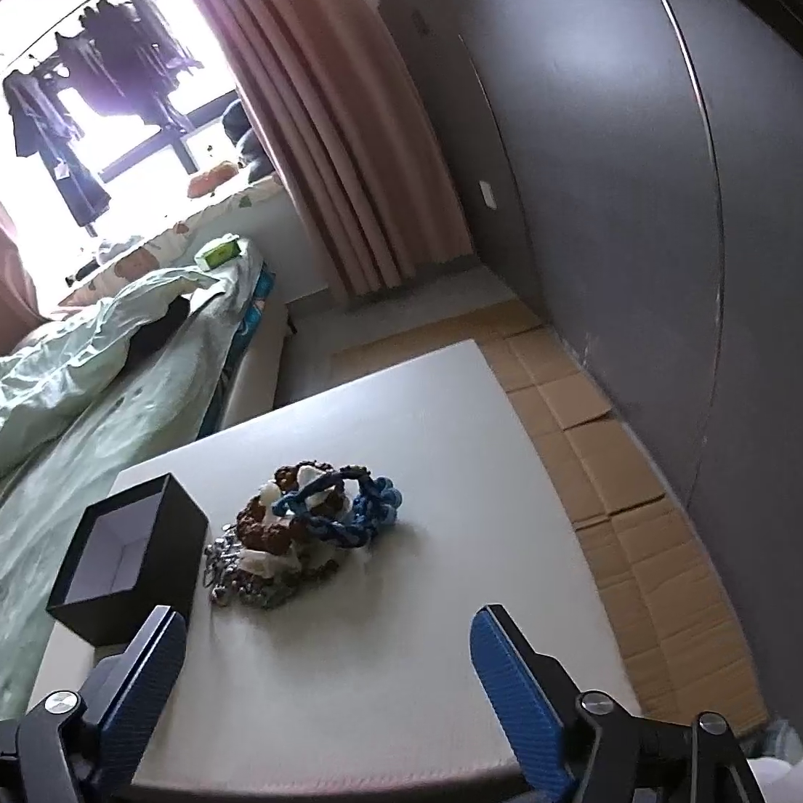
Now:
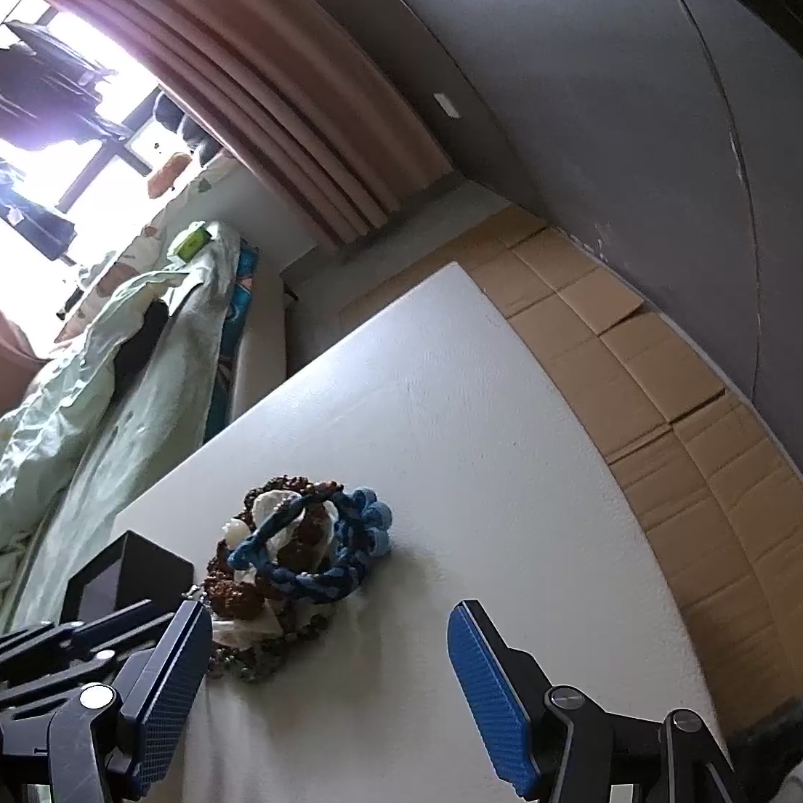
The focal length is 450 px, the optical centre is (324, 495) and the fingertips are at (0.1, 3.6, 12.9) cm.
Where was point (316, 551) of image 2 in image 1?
[337, 515]
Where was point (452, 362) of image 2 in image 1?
[461, 412]
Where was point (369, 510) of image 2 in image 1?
[387, 492]
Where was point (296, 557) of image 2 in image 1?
[324, 515]
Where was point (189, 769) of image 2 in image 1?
[186, 679]
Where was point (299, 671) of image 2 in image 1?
[307, 600]
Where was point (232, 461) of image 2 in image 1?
[256, 446]
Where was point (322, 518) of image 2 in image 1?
[344, 494]
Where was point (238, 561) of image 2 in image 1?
[280, 508]
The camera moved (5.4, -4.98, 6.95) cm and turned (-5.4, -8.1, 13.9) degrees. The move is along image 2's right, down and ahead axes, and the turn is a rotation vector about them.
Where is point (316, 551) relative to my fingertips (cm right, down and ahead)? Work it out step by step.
Same point in image 1: (337, 515)
Lens distortion: small
Without the rotation = (337, 515) rotated by (5.4, 8.1, -13.9) degrees = (400, 461)
Parallax in y = 461 − 551 = -90 px
Pixels from centre = 461 − 495 = -34 px
Depth = (focal length × move down − pixels from centre × move ahead) / parallax = (450 × (-4.98) − (-34) × 6.95) / (-90) = (-2241 − (-236.3)) / (-90) = -2004.7 / (-90) = 22.3 cm
Right of the camera = (x − centre x) × depth / focal length = (316 − 324) × 22.3 / 450 = -0.4 cm
Down from the camera = (y − centre y) × depth / focal length = (551 − 495) × 22.3 / 450 = 2.8 cm
From the fingertips = (right, down, depth) − fingertips = (-0.4, 2.8, 22.3) − (0.1, 3.6, 12.9) = (-0.5, -0.8, 9.4) cm
Between the fingers? no
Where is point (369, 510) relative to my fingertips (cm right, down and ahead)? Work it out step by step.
Same point in image 1: (387, 492)
Lens distortion: small
Without the rotation = (387, 492) rotated by (5.4, 8.1, -13.9) degrees = (446, 426)
Parallax in y = 426 − 510 = -84 px
Pixels from centre = 426 − 495 = -69 px
Depth = (focal length × move down − pixels from centre × move ahead) / parallax = (450 × (-4.98) − (-69) × 6.95) / (-84) = (-2241 − (-479.55)) / (-84) = -1761.45 / (-84) = 21.0 cm
Right of the camera = (x − centre x) × depth / focal length = (369 − 324) × 21.0 / 450 = 2.1 cm
Down from the camera = (y − centre y) × depth / focal length = (510 − 495) × 21.0 / 450 = 0.7 cm
From the fingertips = (right, down, depth) − fingertips = (2.1, 0.7, 21.0) − (0.1, 3.6, 12.9) = (2.0, -2.9, 8.1) cm
Between the fingers? no
